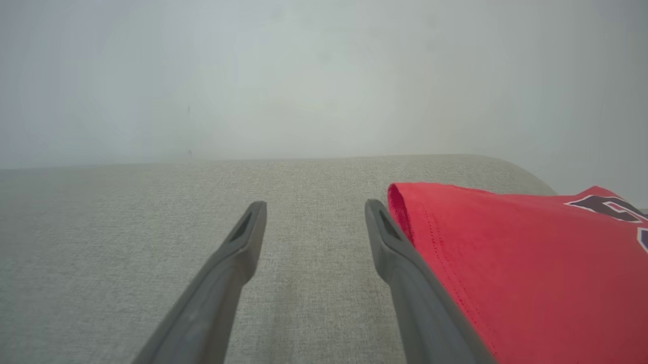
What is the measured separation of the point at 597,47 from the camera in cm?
33.7

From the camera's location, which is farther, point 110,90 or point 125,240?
point 110,90

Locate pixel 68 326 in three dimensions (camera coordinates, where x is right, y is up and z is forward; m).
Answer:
(-0.142, -0.082, 0.130)

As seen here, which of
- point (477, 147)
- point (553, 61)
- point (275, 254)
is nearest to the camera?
point (275, 254)

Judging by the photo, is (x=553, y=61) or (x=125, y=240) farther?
(x=553, y=61)

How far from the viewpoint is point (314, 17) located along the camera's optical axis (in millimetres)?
351

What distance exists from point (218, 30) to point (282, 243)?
35.7 centimetres

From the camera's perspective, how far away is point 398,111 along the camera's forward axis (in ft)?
1.46

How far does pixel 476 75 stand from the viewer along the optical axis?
38.6 cm

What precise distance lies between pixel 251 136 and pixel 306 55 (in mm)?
195

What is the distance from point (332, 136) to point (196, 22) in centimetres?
28.6

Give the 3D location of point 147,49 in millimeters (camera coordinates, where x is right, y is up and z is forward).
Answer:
(-287, 215, 396)

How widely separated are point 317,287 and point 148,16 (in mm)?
457

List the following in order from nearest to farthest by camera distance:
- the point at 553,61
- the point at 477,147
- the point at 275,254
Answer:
the point at 275,254
the point at 553,61
the point at 477,147

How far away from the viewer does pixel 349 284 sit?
15.4cm

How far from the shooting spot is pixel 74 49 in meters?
0.40

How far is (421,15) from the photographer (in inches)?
13.34

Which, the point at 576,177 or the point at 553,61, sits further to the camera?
the point at 576,177

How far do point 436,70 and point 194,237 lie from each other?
40.3cm

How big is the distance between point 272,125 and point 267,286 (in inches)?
14.88

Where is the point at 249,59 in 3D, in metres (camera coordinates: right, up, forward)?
(-0.119, 0.196, 0.400)

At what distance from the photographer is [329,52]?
38.3 cm

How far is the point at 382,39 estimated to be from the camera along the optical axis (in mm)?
364
